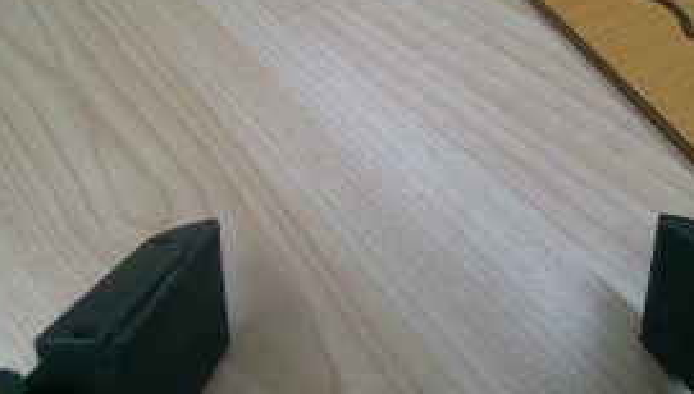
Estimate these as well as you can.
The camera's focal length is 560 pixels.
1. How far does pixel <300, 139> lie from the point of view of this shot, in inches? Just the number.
4.9
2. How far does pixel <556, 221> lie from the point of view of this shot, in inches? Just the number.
4.3
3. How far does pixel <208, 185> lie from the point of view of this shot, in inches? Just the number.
4.7
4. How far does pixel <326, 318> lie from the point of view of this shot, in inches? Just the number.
4.1
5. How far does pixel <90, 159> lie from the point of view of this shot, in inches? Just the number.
4.9
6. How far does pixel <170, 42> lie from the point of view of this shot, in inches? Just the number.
5.6
